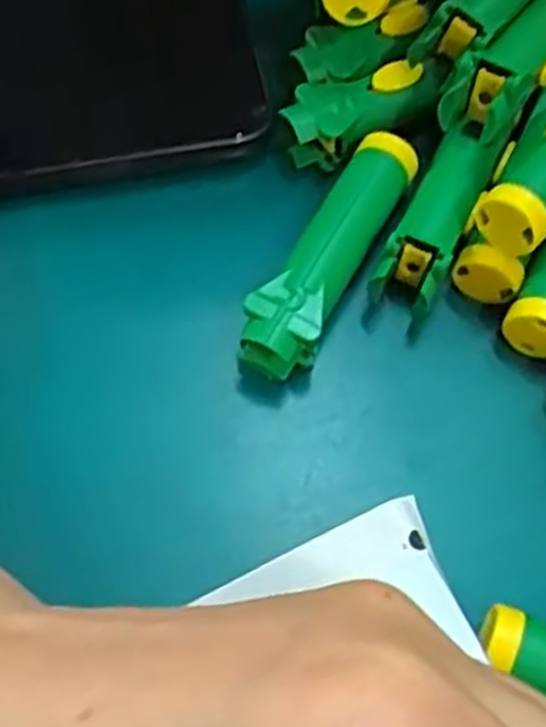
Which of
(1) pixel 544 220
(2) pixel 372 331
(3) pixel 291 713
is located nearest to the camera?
(3) pixel 291 713

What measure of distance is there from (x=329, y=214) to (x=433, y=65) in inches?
2.42

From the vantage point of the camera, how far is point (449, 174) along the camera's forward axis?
0.905 ft

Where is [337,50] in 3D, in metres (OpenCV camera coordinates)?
(0.020, -0.098, 0.295)

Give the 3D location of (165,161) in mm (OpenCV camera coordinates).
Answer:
(-33, -62, 284)

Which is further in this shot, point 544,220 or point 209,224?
point 209,224

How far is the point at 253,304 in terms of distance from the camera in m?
0.252

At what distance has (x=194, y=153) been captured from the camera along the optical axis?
28.5 centimetres

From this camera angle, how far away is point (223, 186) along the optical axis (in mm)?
293

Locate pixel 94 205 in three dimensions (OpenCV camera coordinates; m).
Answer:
(-0.056, -0.050, 0.289)

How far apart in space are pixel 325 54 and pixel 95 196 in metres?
0.085

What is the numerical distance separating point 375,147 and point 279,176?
0.032 metres

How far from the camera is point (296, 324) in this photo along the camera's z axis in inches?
9.75

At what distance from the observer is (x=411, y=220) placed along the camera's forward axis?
27.0 cm

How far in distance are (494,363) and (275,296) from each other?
69mm

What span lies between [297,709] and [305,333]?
0.147 meters

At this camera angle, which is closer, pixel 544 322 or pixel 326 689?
pixel 326 689

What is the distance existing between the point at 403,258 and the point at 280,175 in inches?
2.13

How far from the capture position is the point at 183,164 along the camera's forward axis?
0.942 feet

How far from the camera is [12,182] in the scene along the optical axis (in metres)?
0.277

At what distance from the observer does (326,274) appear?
26.1cm

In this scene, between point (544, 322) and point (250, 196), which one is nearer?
point (544, 322)

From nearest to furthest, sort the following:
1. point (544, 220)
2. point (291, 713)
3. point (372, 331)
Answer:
1. point (291, 713)
2. point (544, 220)
3. point (372, 331)
